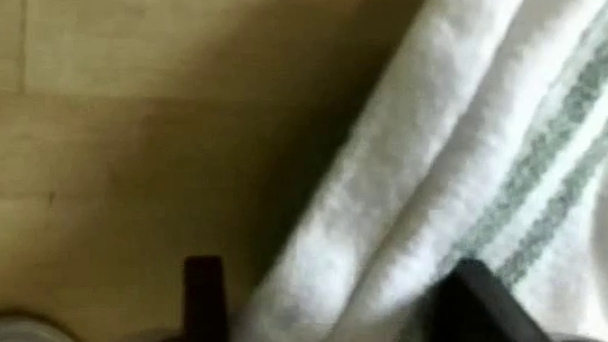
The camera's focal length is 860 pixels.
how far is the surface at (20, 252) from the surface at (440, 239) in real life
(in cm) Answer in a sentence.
Measured in 3D, the distance from the surface at (440, 239) to the surface at (20, 252) is 7.8 centimetres.

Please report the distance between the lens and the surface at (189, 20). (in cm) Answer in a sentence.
The camera is separated from the surface at (189, 20) by 14.2 centimetres.

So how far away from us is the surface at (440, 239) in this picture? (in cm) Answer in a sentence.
In this image, the depth of the surface at (440, 239) is roughly 15.1 centimetres.

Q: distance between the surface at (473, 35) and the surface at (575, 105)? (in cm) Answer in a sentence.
The vector from the surface at (473, 35) to the surface at (575, 105) has a length of 2.4 centimetres.

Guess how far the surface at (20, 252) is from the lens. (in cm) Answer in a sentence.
The z-distance from the camera to the surface at (20, 252) is 16.0 centimetres.

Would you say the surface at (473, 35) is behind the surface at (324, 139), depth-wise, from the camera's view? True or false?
false

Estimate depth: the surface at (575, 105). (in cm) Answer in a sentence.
The surface at (575, 105) has a depth from the camera of 15.1 centimetres.

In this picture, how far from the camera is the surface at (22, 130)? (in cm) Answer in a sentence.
The surface at (22, 130) has a depth from the camera of 14.4 centimetres.

